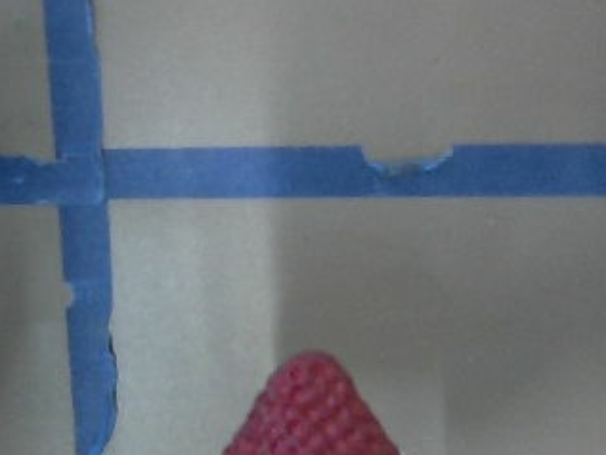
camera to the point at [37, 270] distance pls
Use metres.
0.173 metres
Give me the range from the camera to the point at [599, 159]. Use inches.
6.5 inches
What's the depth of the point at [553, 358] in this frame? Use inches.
6.9 inches
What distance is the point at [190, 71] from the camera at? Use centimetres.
16.2 centimetres
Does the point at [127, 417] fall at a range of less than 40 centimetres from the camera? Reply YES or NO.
YES
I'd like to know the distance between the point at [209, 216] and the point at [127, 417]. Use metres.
0.046 metres
